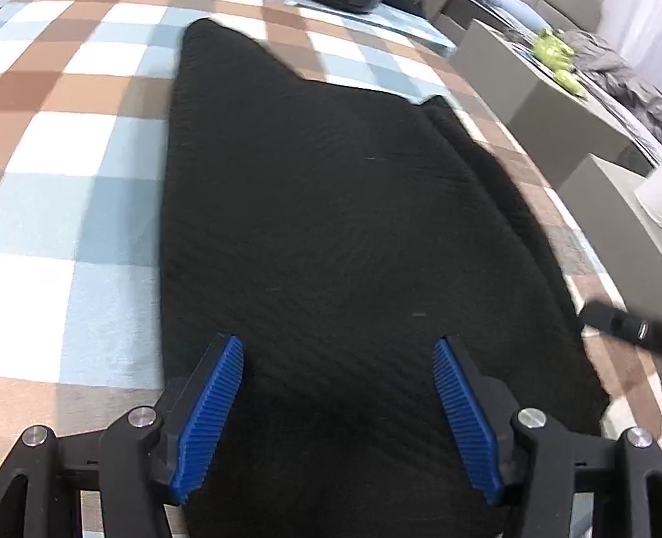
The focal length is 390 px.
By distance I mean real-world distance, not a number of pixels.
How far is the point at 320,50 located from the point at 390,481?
49.1 centimetres

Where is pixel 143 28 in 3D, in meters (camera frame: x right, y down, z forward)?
(-0.220, -0.277, 0.368)

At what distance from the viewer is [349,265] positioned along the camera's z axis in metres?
0.215

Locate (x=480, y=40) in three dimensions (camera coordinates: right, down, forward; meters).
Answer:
(0.443, -0.672, 0.989)

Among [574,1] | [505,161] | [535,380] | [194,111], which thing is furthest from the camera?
[574,1]

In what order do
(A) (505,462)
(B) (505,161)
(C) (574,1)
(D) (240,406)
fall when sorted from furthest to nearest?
(C) (574,1), (B) (505,161), (D) (240,406), (A) (505,462)

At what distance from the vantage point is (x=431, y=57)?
644 mm

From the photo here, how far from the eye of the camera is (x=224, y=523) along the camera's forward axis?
13.1 cm

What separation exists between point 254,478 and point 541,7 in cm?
421.6

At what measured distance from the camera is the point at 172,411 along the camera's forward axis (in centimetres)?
8.5

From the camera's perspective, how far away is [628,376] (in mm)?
300

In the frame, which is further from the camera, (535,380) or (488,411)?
(535,380)

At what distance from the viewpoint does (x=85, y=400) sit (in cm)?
15.2

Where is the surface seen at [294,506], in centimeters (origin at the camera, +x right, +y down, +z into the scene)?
(-1.5, 9.7, 14.3)

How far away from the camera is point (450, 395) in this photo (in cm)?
10.3

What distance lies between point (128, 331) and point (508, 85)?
100.6 centimetres

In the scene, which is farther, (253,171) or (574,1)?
(574,1)

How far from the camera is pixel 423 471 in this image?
16.1 centimetres

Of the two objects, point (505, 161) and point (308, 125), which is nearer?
point (308, 125)

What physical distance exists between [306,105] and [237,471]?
254 mm

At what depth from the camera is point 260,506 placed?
13.9cm

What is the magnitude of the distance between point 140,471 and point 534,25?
354.3 cm

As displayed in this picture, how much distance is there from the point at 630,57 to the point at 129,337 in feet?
16.101
